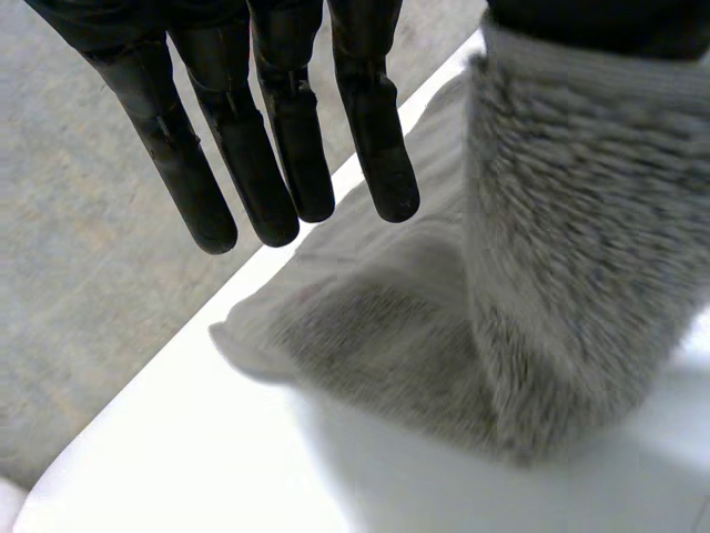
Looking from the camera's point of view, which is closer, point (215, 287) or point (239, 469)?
point (239, 469)

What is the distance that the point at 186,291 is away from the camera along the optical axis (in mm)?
555

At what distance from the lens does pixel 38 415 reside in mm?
496

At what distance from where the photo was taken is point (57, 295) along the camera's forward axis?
495 millimetres

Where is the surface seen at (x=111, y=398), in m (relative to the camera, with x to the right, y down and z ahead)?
(-0.297, 0.155, 0.524)

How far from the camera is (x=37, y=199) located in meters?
0.479

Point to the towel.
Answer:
(566, 278)

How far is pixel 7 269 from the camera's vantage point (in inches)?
18.63

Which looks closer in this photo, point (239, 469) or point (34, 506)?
point (239, 469)

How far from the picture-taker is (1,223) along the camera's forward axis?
1.534 ft

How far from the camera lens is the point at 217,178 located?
0.563 meters

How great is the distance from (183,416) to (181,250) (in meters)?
0.232

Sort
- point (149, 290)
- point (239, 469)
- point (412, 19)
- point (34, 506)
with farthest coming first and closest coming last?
point (412, 19), point (149, 290), point (34, 506), point (239, 469)

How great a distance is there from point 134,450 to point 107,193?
293 mm

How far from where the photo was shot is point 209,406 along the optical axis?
1.248 feet

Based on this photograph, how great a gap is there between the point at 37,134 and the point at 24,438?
34.2 centimetres

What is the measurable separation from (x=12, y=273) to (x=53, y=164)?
0.421 feet

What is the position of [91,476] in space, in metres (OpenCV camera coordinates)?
(-0.249, 0.195, 0.406)
